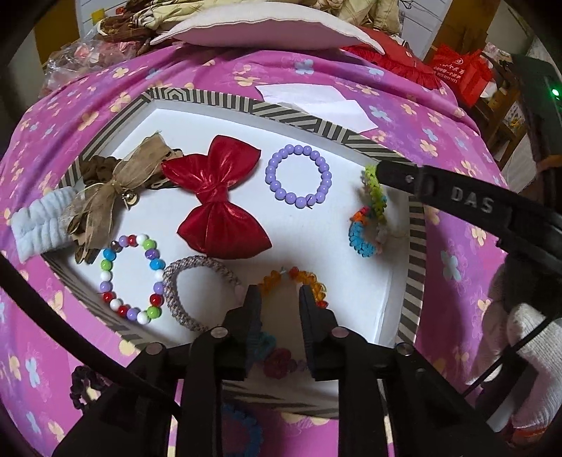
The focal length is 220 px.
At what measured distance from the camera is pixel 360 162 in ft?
0.690

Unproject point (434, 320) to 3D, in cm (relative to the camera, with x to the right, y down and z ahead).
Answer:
(14.7, 8.1, 15.8)

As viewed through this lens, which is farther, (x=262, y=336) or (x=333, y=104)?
(x=333, y=104)

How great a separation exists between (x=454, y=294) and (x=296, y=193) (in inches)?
7.92

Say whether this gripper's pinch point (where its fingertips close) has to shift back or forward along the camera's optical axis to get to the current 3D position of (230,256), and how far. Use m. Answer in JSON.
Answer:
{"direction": "forward", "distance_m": 0.023}

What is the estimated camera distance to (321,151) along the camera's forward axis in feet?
0.698

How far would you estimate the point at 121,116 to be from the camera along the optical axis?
171 millimetres

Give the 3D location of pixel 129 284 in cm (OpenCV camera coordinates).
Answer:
(-11.9, 3.8, 13.5)

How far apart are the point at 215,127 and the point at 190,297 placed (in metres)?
0.178

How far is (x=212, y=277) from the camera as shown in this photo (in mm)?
149

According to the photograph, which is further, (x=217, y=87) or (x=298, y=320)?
(x=217, y=87)

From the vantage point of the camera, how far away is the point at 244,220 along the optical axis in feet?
0.510

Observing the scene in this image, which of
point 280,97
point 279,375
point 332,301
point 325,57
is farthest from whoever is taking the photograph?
point 325,57

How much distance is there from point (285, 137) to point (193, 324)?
197 millimetres

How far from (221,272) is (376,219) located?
0.141 m

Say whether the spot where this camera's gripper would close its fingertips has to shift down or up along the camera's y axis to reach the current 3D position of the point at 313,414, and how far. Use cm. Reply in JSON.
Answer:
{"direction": "down", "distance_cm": 6.6}

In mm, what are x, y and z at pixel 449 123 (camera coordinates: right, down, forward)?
(412, -276, 353)

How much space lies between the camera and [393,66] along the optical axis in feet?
1.236

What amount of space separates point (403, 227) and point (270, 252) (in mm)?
124

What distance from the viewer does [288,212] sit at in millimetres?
179

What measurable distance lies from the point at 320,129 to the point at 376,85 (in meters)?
0.273

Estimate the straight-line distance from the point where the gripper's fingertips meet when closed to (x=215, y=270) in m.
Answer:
0.053

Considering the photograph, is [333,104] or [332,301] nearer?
[332,301]

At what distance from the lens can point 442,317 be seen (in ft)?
0.525

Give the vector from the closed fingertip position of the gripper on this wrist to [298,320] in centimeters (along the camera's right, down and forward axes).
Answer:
(1.3, 2.5, 1.5)

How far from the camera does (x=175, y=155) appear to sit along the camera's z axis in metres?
0.168

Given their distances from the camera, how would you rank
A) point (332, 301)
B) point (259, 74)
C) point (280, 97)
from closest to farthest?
point (332, 301), point (280, 97), point (259, 74)
